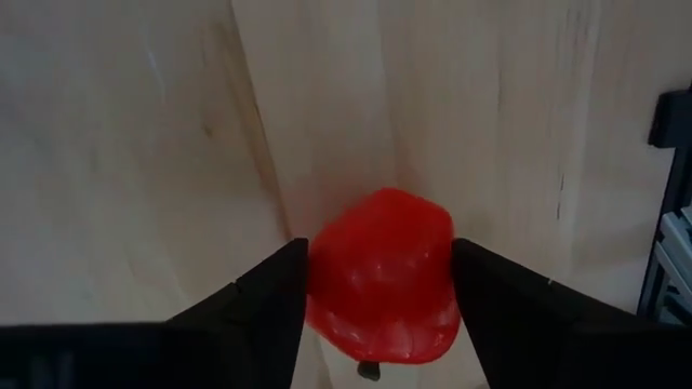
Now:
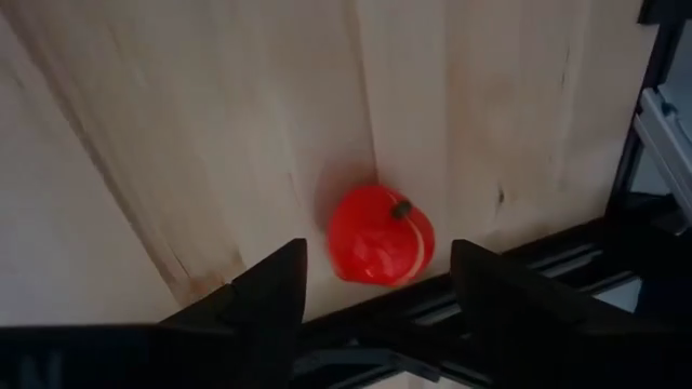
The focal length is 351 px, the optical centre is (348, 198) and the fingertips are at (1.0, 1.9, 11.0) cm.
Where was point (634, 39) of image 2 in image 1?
[645, 160]
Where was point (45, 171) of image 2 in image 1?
out of view
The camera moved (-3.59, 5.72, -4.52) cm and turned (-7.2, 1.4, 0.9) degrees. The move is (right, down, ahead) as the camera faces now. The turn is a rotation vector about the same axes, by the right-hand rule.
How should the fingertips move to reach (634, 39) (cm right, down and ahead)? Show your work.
Same point in image 1: (645, 160)
Lens distortion: small
Without the rotation = (645, 160) rotated by (7.2, -1.4, -0.9) degrees = (636, 111)
Parallax in y = 111 − 39 = 72 px
Pixels from centre = 111 − 198 = -87 px
Depth = (focal length × move down − pixels from centre × move ahead) / parallax = (351 × 5.72 − (-87) × (-4.52)) / 72 = (2007.72 − 393.24) / 72 = 1614.48 / 72 = 22.4 cm
Right of the camera ≈ 18.5 cm
Down from the camera ≈ -10.3 cm
Offset = (right, down, depth) − fingertips = (18.5, -10.3, 22.4) − (1.0, 1.9, 11.0) = (17.5, -12.2, 11.4) cm
Would closing now pinch that exact spot? no
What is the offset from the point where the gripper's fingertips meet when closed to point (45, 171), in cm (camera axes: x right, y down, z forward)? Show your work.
Same point in image 1: out of view, so can't triangulate
Estimated depth ≈ 15.7 cm
Right of the camera = (x − centre x) × depth / focal length = (45 − 348) × 15.7 / 351 = -13.6 cm
Down from the camera = (y − centre y) × depth / focal length = (171 − 198) × 15.7 / 351 = -1.2 cm
Offset = (right, down, depth) − fingertips = (-13.6, -1.2, 15.7) − (1.0, 1.9, 11.0) = (-14.6, -3.1, 4.7) cm
Would closing now pinch that exact spot? no
